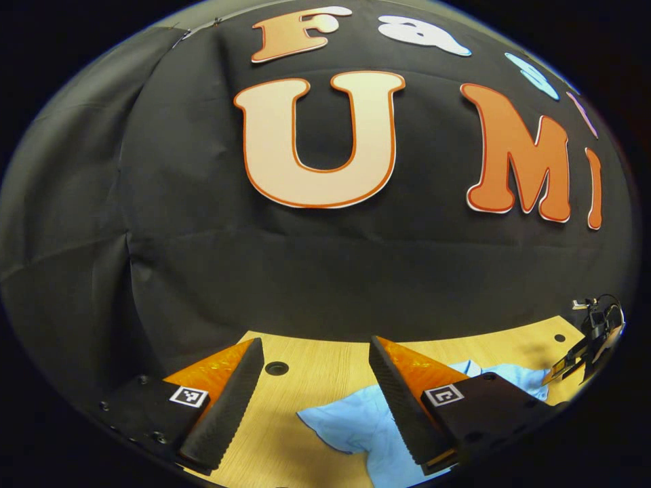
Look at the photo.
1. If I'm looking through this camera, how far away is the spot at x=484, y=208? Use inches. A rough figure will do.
Around 13 in.
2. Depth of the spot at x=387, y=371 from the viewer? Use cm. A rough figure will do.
That's 10 cm.
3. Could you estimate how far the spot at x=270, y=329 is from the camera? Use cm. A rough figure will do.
Somewhere near 50 cm.
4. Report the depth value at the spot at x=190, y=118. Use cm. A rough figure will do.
Close to 32 cm.
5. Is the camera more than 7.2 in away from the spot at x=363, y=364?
yes
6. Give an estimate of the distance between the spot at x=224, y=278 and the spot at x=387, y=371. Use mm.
I'd say 433 mm.
